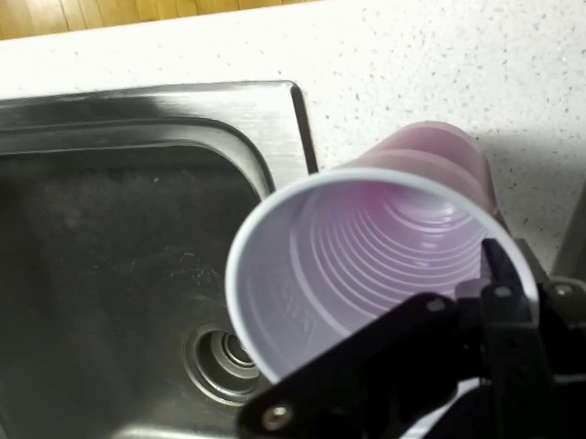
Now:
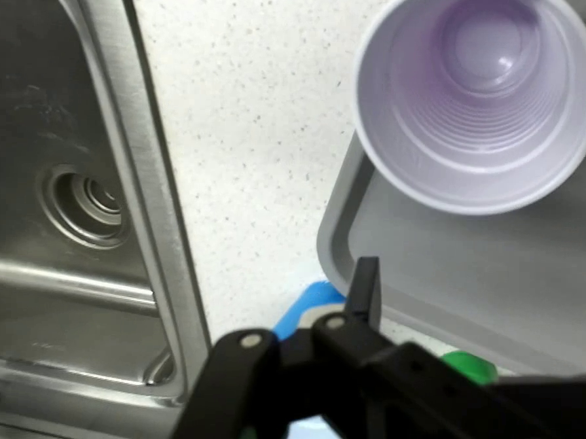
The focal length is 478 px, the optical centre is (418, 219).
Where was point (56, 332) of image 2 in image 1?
out of view
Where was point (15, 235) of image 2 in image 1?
[157, 398]
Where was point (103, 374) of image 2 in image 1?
out of view
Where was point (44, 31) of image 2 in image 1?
[203, 204]
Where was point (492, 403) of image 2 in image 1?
on the gripper
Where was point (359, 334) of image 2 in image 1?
on the gripper
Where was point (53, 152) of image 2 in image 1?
[200, 312]
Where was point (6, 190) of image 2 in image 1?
[154, 354]
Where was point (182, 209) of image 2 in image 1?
hidden
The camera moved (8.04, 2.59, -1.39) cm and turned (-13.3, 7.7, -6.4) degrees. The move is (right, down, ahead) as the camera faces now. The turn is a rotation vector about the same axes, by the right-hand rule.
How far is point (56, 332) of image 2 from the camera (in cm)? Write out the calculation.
Match in image 1: out of view, so can't triangulate
Depth by eye: about 57.6 cm
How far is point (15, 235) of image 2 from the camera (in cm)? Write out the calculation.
Match in image 1: (157, 398)
Lens distortion: small
Without the rotation = (157, 398) rotated by (13.3, -7.7, 6.4) degrees = (70, 256)
Shift in x = 70 - 15 = 55 px
Pixels from centre = 70 - 418 = -348 px
Depth = (focal length * move right - pixels from centre * move ahead) / shift = (478 * 8.04 - (-348) * (-1.39)) / 55 = (3843.12 - 483.72) / 55 = 3359.4 / 55 = 61.1 cm
